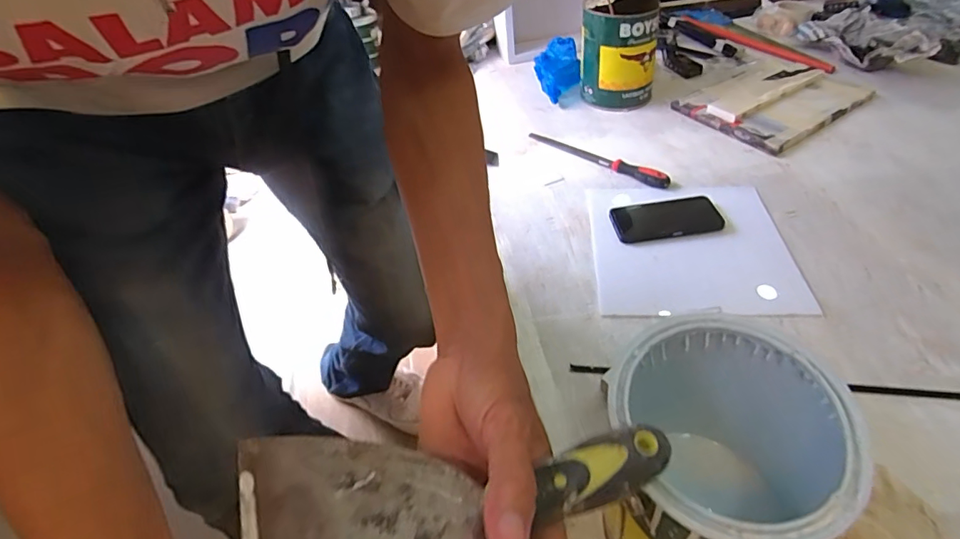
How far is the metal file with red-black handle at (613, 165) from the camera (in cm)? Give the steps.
Opposite edges: (529, 136), (670, 179)
Physical span ≈ 28.0 cm
Span in pixels = √((670 - 529)² + (179 - 136)²) = 147 px
Focal length ≈ 500 px
Distance from the camera = focal length × physical span / span in pixels = 500 × 28.0 / 147 = 95.2 cm
